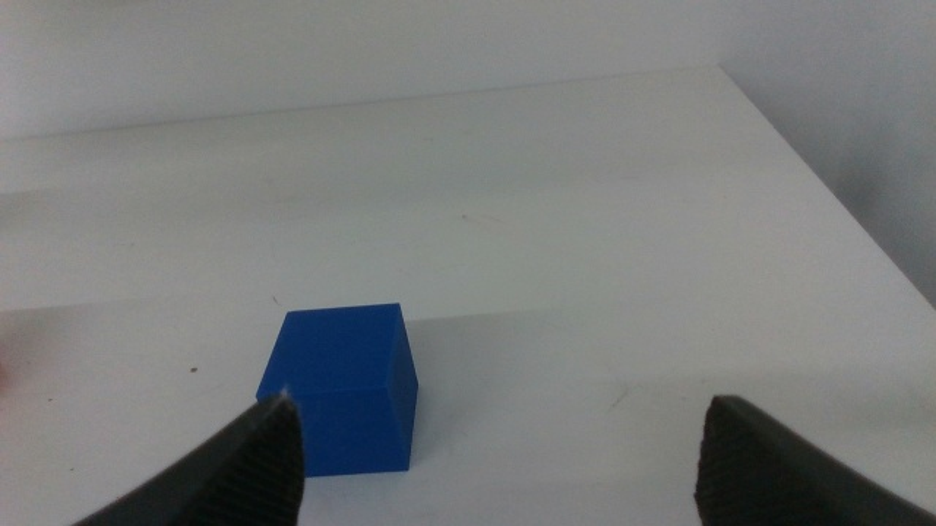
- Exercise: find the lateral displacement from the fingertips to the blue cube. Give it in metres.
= left by 0.056
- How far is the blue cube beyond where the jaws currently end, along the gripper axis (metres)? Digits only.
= 0.128
